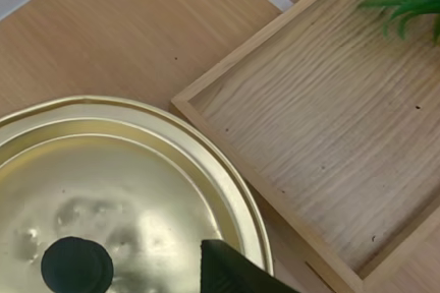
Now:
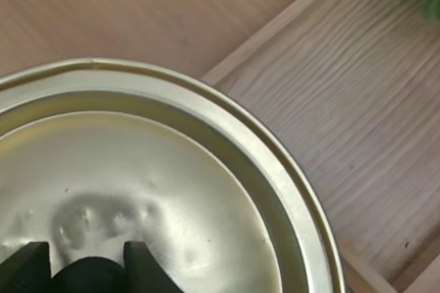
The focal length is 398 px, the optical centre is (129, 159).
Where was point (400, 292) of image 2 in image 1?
[363, 278]
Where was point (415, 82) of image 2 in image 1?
[383, 93]
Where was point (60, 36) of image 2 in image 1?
[67, 53]
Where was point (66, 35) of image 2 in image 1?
[72, 52]
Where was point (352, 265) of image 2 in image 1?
[319, 252]
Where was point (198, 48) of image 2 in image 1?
[187, 63]
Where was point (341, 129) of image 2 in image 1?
[314, 134]
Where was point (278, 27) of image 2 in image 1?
[256, 44]
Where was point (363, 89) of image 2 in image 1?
[335, 98]
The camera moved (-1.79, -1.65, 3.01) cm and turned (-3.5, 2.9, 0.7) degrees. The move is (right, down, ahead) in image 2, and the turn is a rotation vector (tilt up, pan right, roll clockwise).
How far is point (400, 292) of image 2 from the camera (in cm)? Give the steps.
Match in image 1: (363, 278)
Lens distortion: too large to triangulate
Estimated depth ~ 19.8 cm
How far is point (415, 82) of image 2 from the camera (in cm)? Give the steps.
Match in image 1: (383, 93)
Lens distortion: small
With the camera's turn undone = (383, 93) rotated by (3.5, -2.9, -0.7) degrees = (357, 67)
Shift in x = 357 - 415 = -58 px
Pixels from centre = 357 - 129 = 228 px
Depth = (focal length * move right - pixels from centre * move ahead) / shift = (398 * (-1.79) - 228 * 3.01) / (-58) = (-712.42 - 686.28) / (-58) = -1398.7 / (-58) = 24.1 cm
